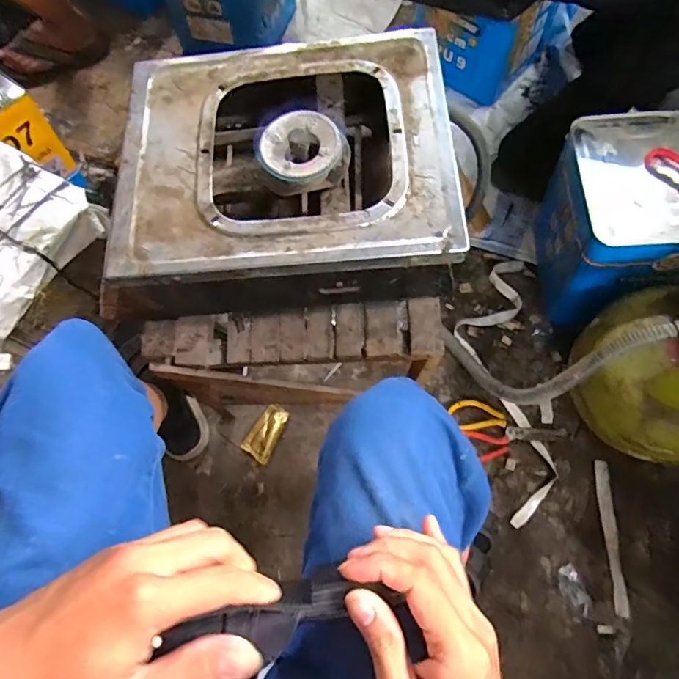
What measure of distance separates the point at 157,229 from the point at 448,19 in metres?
0.882

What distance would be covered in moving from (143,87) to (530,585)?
2.838 ft

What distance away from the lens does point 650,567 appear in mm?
770

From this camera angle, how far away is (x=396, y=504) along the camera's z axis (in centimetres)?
36.3

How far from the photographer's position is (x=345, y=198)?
51.6 cm

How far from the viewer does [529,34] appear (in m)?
1.017

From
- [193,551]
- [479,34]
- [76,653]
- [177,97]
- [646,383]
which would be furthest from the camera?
[479,34]

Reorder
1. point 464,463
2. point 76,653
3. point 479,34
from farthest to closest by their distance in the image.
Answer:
point 479,34 → point 464,463 → point 76,653

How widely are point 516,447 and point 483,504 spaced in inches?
17.77

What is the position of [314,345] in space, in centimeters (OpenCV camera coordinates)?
(-2.8, 0.7, 54.2)

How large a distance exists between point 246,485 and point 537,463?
0.491 m

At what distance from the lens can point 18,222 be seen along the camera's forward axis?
732 millimetres

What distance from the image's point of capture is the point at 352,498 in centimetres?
37.1

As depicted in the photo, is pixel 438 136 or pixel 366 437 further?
pixel 438 136

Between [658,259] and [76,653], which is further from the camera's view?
[658,259]

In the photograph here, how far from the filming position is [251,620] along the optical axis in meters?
0.280

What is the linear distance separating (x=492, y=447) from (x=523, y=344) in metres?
0.206

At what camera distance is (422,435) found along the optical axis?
400 mm

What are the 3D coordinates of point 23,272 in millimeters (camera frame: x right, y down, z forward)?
(-449, -95, 702)

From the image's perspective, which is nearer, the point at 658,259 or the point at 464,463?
the point at 464,463

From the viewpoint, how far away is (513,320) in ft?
3.016

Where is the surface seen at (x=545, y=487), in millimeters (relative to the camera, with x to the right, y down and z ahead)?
(336, 242, 808)

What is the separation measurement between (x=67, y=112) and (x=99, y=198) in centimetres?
81.6
